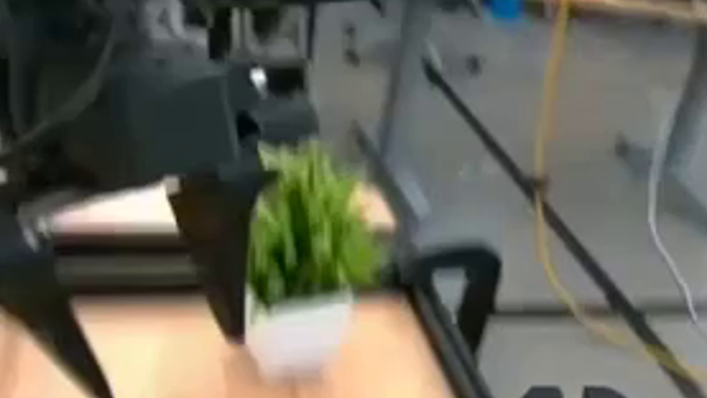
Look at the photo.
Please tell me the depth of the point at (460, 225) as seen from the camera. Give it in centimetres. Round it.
267 cm
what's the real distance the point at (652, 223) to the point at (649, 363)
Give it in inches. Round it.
35 in
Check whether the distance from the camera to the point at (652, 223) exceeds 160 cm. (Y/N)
Y
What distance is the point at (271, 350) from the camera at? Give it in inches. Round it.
23 in
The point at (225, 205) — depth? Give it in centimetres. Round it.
36 cm
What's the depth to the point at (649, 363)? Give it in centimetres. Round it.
213 cm
